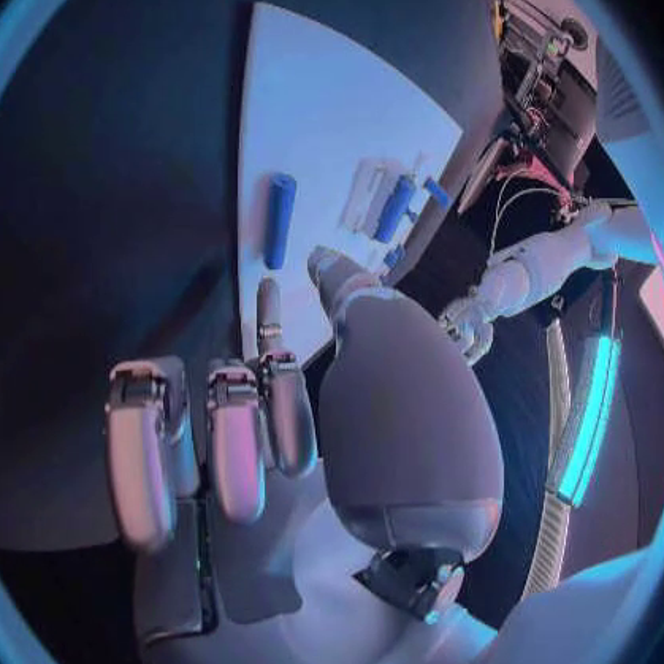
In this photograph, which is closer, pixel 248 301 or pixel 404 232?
pixel 248 301

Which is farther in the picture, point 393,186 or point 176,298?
point 393,186

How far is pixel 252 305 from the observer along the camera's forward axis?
16.6 centimetres

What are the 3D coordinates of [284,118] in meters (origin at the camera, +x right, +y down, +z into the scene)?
(-0.022, -0.087, 0.086)

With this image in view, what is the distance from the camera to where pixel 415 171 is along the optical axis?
8.92 inches

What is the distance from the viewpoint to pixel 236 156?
85mm

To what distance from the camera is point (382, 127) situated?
14.0 cm

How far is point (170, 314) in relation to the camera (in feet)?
0.35

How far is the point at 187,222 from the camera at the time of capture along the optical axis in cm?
8.6

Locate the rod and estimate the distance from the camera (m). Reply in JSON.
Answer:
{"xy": [278, 221], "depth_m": 0.111}

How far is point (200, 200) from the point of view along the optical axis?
0.09m

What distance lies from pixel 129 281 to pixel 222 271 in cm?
5.9

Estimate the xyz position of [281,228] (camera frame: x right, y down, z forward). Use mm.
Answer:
(-28, -47, 115)

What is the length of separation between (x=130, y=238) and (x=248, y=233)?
0.07 meters

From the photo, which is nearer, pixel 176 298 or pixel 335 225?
pixel 176 298

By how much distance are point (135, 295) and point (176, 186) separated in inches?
2.05

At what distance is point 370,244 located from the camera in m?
0.28

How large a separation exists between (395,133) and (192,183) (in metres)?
0.17
